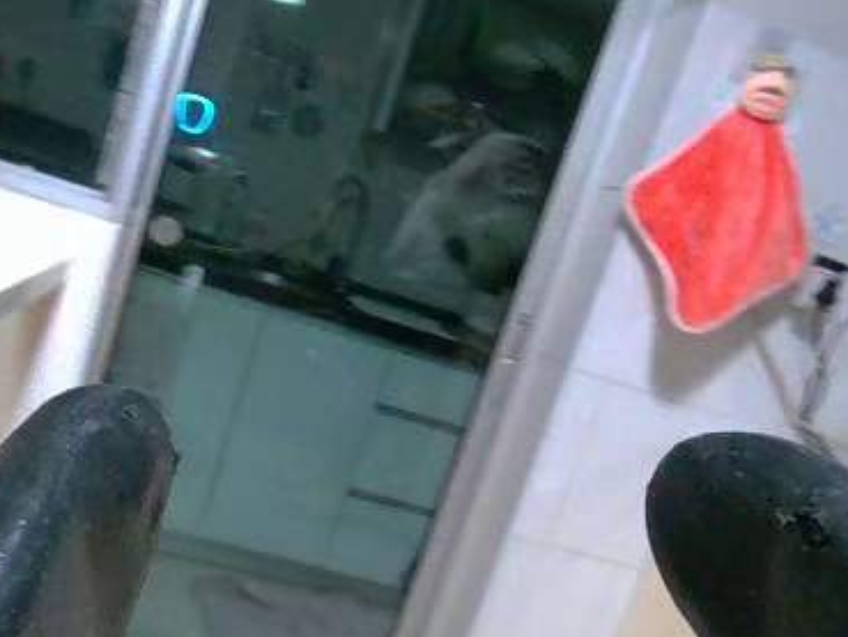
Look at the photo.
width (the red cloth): 18.0 centimetres
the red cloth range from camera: 111.7 centimetres
